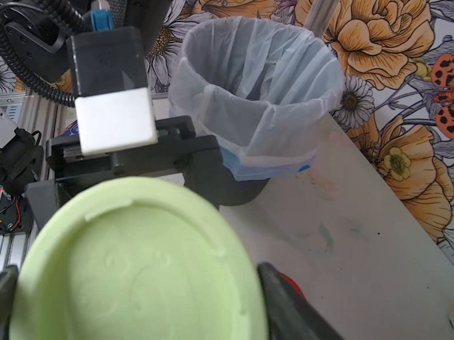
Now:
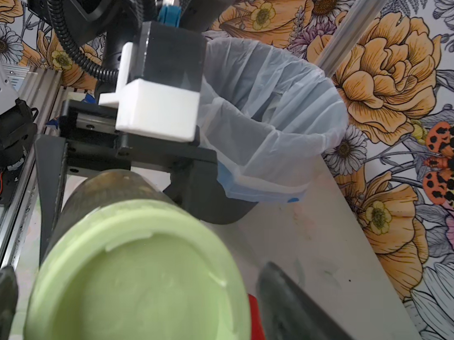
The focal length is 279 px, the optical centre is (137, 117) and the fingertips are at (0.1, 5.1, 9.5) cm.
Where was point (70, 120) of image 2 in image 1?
[58, 159]
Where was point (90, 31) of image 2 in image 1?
[59, 60]
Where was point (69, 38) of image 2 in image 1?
[29, 74]
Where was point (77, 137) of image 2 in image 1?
[74, 172]
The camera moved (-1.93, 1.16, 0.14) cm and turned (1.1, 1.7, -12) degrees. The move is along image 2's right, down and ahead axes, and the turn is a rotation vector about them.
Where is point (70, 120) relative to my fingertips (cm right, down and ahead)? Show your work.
In image 1: (58, 159)
Lens distortion: small
Corrected for the turn = (58, 159) rotated by (-1.1, -1.7, 12) degrees = (41, 146)
Parallax in x = 41 - 70 = -29 px
Pixels from centre = 41 - 137 = -96 px
Depth = (focal length × move right - pixels from centre × move ahead) / parallax = (279 × (-1.93) - (-96) × 0.14) / (-29) = (-538.47 - (-13.44)) / (-29) = -525.03 / (-29) = 18.1 cm
Right of the camera = (x - centre x) × depth / focal length = (70 - 137) × 18.1 / 279 = -4.3 cm
Down from the camera = (y - centre y) × depth / focal length = (120 - 117) × 18.1 / 279 = 0.2 cm
Offset = (right, down, depth) - fingertips = (-4.3, 0.2, 18.1) - (0.1, 5.1, 9.5) = (-4.4, -4.9, 8.6) cm
Would closing now pinch that exact spot? no
